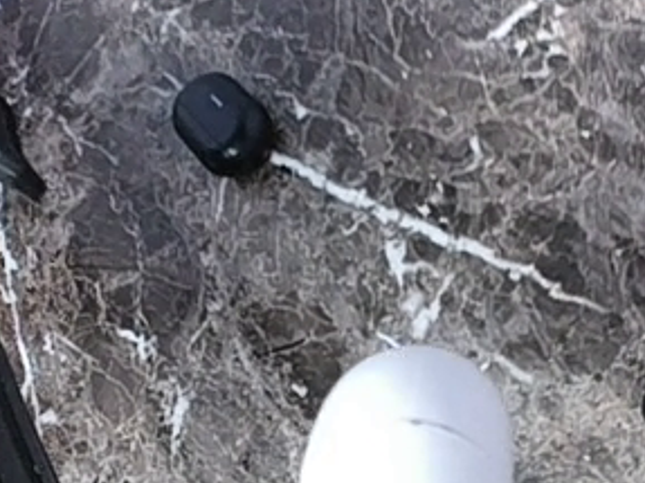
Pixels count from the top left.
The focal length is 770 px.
Pixel (221,353) is how far from the camera (centimetres)?
~33.9 cm
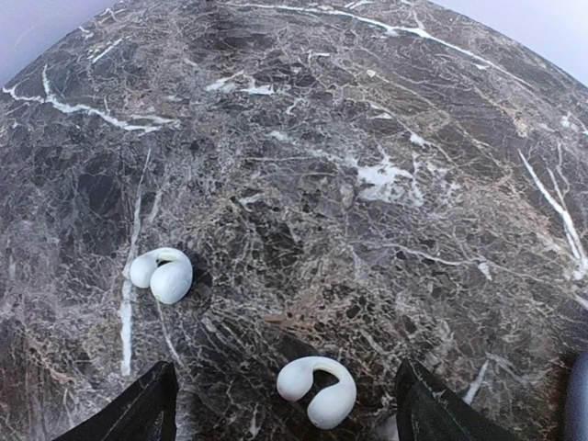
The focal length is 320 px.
Pixel (481,325) is how far from the camera (centimetres)?
~10.7 cm
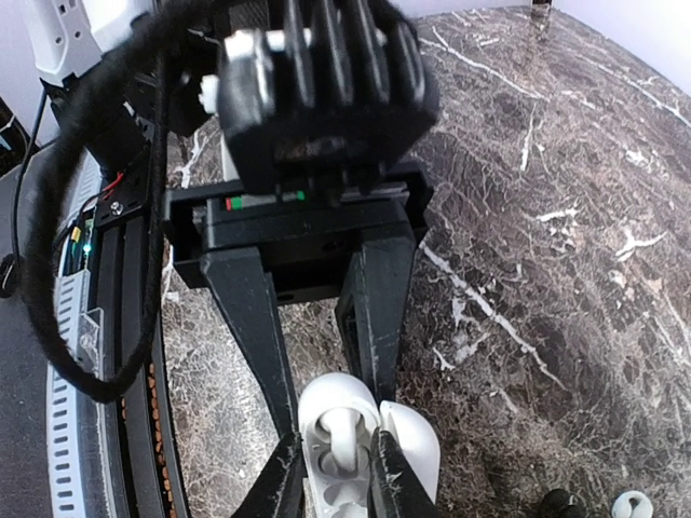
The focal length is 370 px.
Pixel (491,223) is how far from the camera (centimetres)?
~26.1 cm
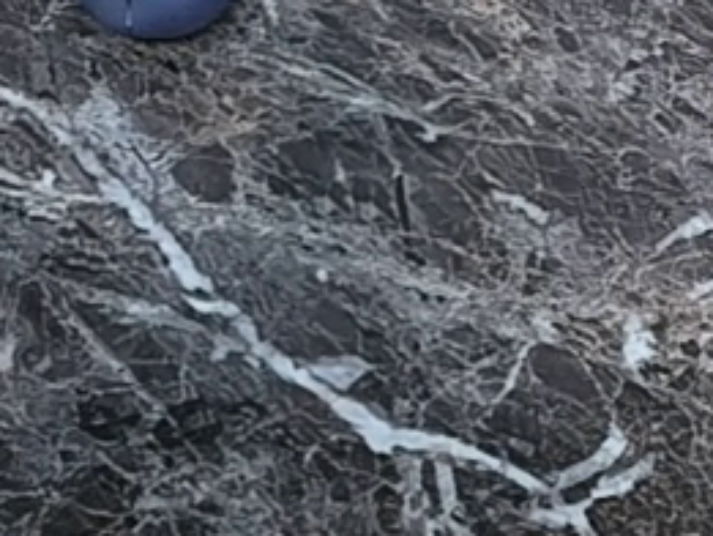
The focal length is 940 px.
Pixel (449,384) is how far from the camera (centimetres)?
~21.2 cm
